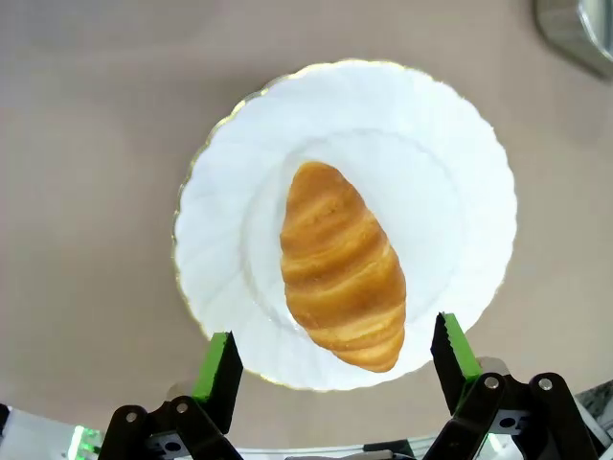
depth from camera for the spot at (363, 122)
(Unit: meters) 0.182 m
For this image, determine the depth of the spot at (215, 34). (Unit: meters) 0.162 m
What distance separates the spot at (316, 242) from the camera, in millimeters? 178 mm
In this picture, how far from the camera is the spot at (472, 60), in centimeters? 18.3 cm
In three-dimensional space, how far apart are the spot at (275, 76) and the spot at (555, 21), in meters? 0.192 m
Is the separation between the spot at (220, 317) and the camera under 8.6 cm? no
